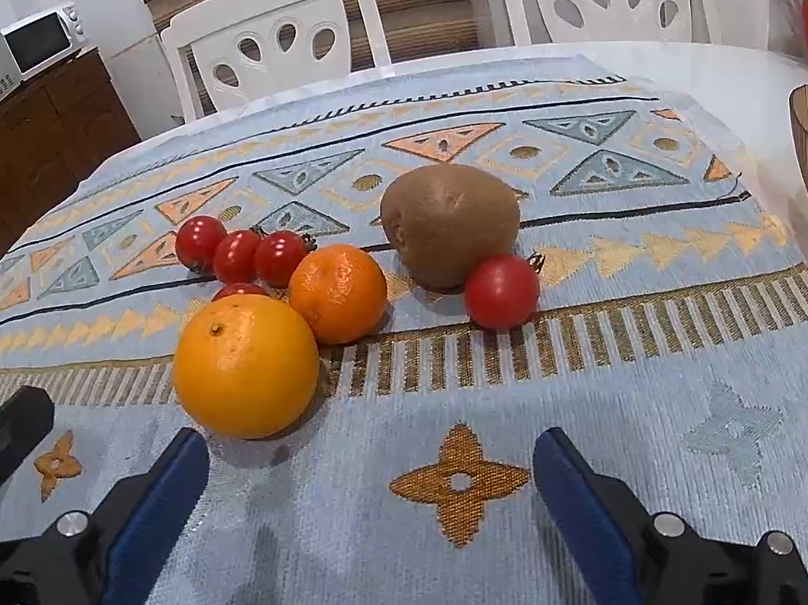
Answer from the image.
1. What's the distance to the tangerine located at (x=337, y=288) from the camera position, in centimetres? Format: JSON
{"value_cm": 17.3}
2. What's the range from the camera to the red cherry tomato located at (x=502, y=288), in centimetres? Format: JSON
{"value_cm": 16.0}
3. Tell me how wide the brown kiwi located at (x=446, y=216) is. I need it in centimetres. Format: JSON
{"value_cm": 5.3}
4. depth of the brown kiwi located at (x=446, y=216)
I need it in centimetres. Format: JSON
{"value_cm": 16.7}
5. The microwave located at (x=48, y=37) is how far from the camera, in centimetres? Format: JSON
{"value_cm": 112.4}
